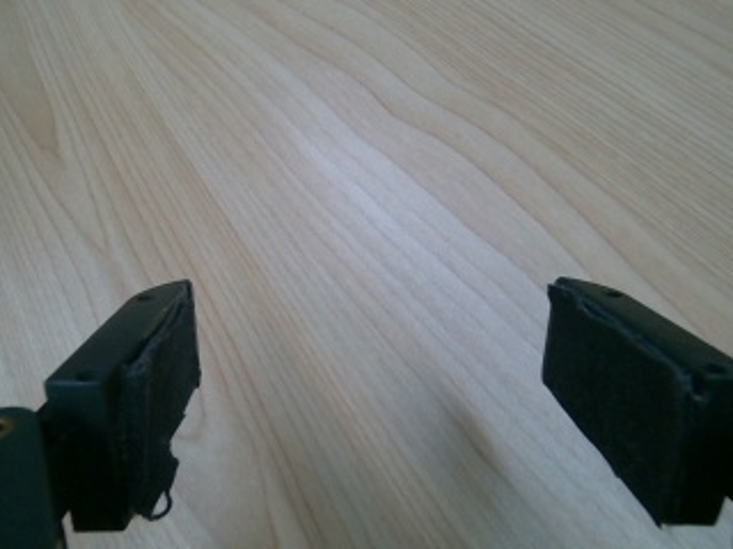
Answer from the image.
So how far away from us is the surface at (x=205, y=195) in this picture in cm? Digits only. 16.0
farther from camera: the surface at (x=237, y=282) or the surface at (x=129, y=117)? surface at (x=129, y=117)
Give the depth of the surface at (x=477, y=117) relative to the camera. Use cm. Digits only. 17.8
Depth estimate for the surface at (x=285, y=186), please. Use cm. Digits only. 16.2
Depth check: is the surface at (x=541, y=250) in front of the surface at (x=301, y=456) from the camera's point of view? No
